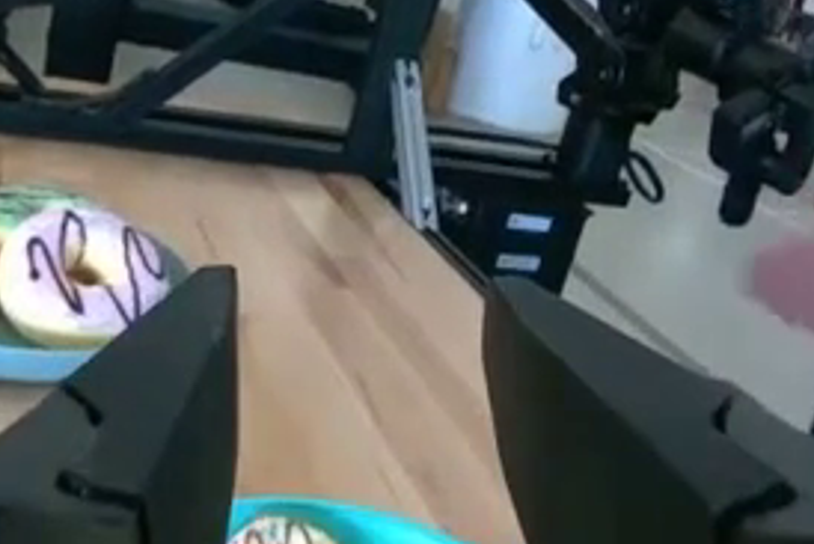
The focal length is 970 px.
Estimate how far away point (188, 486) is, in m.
0.07
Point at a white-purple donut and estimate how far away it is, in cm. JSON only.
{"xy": [78, 266], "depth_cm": 39.7}
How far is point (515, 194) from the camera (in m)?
0.79
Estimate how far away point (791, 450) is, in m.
0.07
